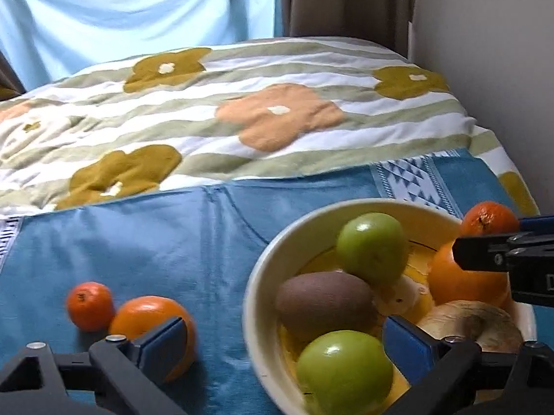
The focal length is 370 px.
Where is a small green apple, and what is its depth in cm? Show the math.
Position in the image: (372, 247)
Edge pixels: (342, 228), (405, 266)
Size in the image = sqrt((405 - 342)**2 + (266 - 228)**2) = 74 px
Real size ~ 5.1 cm
Distance from the camera = focal length * real size / size in the image = 370 * 5.1 / 74 = 25.5 cm
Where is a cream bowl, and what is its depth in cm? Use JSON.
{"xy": [252, 300], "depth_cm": 22.7}
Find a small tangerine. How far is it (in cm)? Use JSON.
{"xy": [91, 305], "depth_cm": 23.6}
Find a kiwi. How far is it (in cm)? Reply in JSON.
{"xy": [325, 305], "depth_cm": 22.0}
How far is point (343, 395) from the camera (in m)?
0.174
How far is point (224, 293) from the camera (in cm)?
27.1
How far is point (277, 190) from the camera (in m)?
0.348
